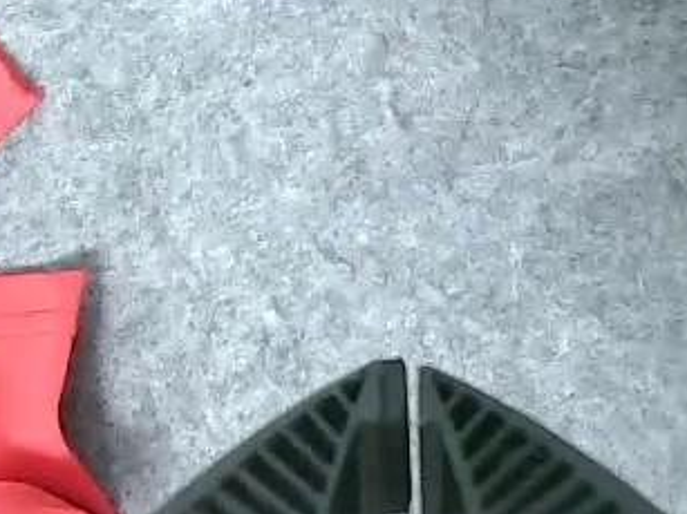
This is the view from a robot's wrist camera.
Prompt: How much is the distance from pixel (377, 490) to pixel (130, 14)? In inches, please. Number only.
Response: 8.0

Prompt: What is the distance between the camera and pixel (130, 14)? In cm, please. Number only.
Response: 28.9

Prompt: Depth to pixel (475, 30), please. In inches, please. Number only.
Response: 10.5

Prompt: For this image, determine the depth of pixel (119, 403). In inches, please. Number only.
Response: 11.6

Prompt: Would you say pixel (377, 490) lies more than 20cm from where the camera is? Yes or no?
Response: No

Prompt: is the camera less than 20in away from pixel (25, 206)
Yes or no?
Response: Yes

